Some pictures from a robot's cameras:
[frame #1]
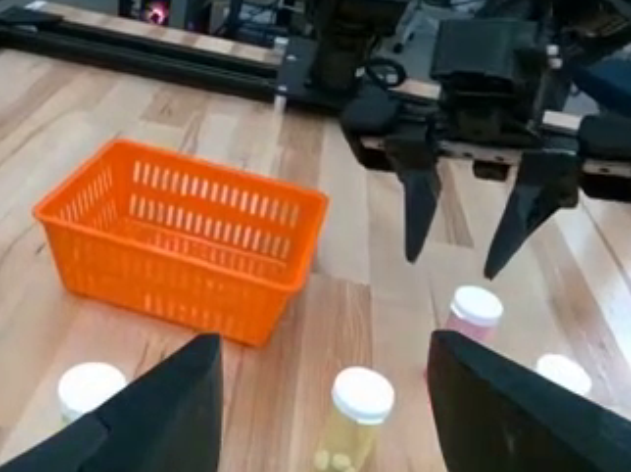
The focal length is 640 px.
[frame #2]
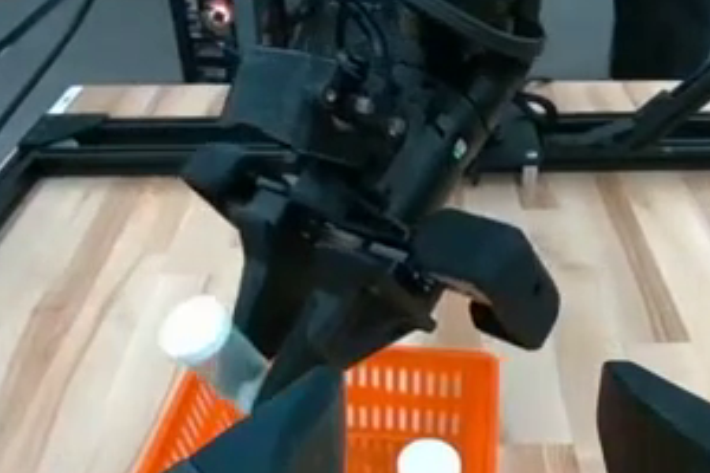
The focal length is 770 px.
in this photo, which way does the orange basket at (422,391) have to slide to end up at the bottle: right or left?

left

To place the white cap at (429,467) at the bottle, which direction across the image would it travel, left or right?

left

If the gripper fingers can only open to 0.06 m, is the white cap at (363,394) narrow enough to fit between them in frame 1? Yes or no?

yes

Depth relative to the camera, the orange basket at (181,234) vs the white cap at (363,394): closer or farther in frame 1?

farther

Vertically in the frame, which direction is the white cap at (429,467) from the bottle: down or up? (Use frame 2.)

down

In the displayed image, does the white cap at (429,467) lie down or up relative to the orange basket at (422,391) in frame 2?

down

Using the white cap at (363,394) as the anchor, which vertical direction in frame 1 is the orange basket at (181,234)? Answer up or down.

up

